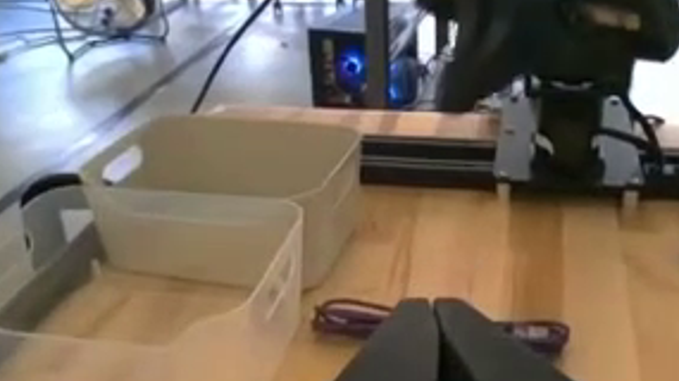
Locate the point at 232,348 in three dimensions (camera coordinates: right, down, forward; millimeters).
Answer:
(-58, 86, 418)

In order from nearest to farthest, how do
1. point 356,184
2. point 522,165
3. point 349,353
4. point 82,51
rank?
point 349,353 → point 356,184 → point 522,165 → point 82,51

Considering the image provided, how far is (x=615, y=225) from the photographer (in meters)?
0.620

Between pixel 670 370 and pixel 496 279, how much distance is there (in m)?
0.140

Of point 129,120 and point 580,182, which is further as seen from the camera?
point 129,120

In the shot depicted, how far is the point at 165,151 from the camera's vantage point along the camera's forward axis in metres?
0.661

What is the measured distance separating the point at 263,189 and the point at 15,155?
257.2cm

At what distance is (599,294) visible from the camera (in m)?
0.536

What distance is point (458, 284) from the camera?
55.7cm

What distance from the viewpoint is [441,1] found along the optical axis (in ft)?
1.506

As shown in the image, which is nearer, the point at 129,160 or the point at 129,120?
the point at 129,160

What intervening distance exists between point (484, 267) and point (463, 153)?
18.0cm

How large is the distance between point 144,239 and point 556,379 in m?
0.518

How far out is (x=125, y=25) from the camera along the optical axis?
4124 millimetres

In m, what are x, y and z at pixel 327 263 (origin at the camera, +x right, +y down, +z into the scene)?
(-0.008, 0.053, 0.567)

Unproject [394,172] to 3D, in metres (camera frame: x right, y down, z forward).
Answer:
(0.051, -0.016, 0.709)

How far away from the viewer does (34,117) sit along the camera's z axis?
3.290 meters

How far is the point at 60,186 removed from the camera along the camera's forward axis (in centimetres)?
62.5

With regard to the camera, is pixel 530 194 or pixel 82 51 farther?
pixel 82 51

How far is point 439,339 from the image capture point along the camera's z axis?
90 millimetres

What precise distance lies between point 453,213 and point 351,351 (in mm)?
200

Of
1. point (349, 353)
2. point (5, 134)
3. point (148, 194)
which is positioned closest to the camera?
point (349, 353)

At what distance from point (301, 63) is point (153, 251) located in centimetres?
307.2
